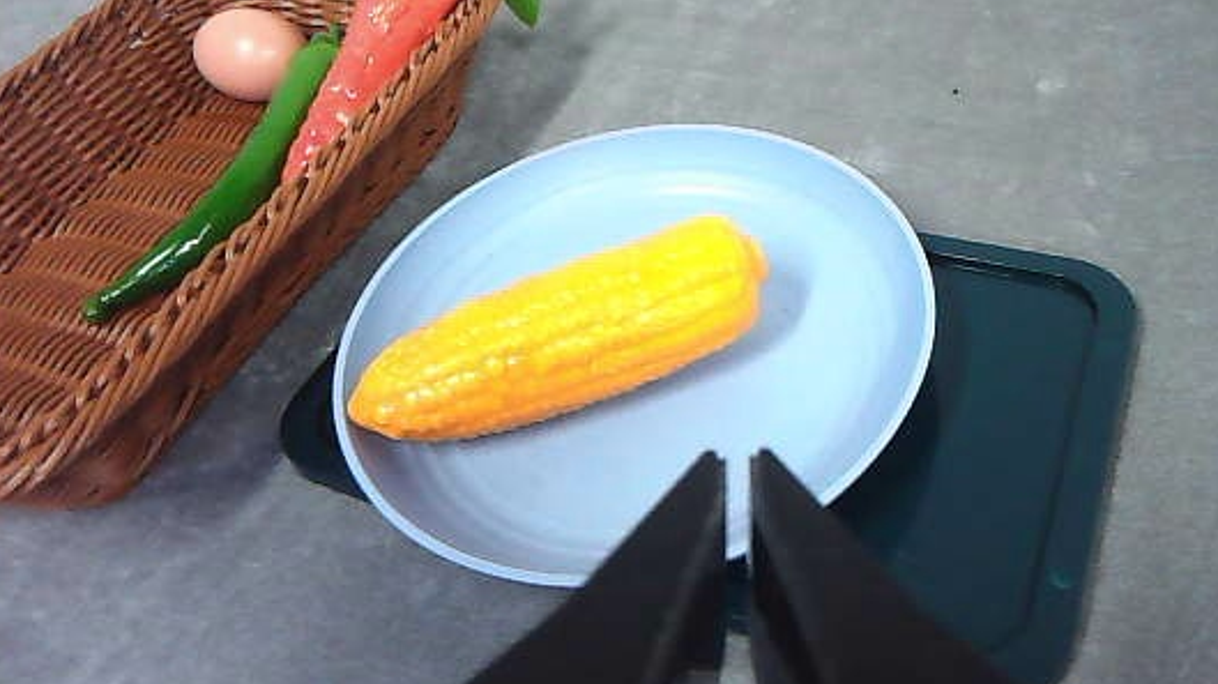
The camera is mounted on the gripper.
deeper object, the light-blue plate vs the green pepper	The green pepper
true width of the corn	4.4 centimeters
distance camera to the flat black tray	32.2 centimeters
the corn z distance from camera	31.8 centimeters
length (the corn)	13.7 centimeters
